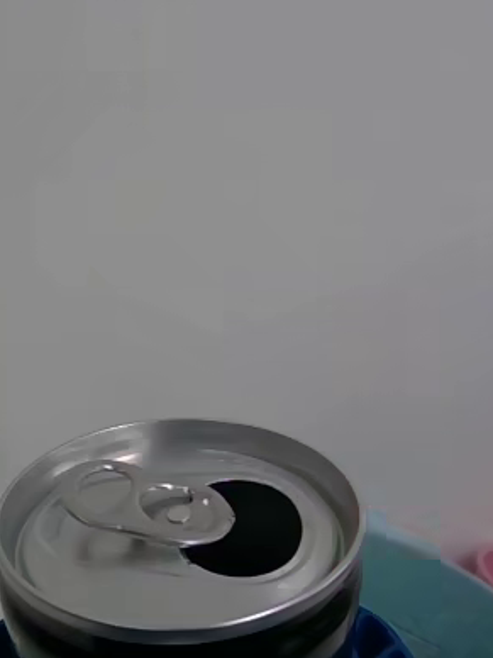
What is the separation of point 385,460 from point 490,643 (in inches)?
5.10

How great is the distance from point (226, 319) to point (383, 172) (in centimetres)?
12.6

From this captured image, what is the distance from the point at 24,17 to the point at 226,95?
10.5 cm

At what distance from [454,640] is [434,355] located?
186mm

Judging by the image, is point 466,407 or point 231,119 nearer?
point 231,119

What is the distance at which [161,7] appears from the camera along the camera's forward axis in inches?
13.40

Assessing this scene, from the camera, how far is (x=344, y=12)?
0.377 meters

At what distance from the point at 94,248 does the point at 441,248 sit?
217 millimetres

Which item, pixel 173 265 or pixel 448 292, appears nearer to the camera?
pixel 173 265

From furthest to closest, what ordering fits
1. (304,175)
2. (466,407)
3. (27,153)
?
(466,407)
(304,175)
(27,153)

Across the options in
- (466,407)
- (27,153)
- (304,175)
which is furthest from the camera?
(466,407)

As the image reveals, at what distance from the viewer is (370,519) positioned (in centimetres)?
46.5

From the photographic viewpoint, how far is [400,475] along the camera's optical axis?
465mm

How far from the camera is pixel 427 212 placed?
42.4 cm

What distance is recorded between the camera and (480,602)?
424mm

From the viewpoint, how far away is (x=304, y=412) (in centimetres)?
42.3

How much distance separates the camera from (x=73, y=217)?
345 mm

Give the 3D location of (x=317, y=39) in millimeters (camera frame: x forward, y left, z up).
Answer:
(374, -37, 152)

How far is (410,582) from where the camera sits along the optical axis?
1.474 feet

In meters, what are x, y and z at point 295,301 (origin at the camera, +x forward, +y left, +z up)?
(0.403, -0.029, 0.016)

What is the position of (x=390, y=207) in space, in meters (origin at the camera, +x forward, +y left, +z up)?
(0.413, -0.085, 0.071)

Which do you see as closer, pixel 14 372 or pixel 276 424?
pixel 14 372

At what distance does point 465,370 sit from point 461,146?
0.473 ft
